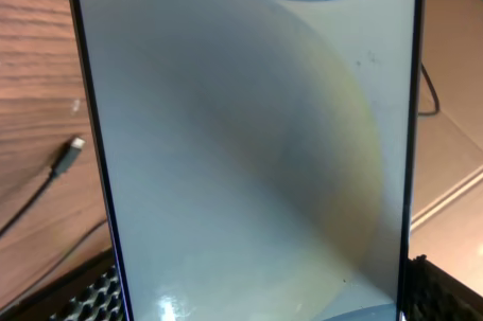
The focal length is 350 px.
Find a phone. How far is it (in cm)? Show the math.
Position in the image: (251, 59)
Opposite edges: (98, 155), (412, 155)
Span in pixels = 412 - 98 = 314 px
Physical span: about 7.2 cm
Distance = focal length * physical span / span in pixels = 350 * 7.2 / 314 = 8.0 cm
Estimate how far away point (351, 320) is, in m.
0.091
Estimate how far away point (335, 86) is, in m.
0.076
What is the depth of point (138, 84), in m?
0.074
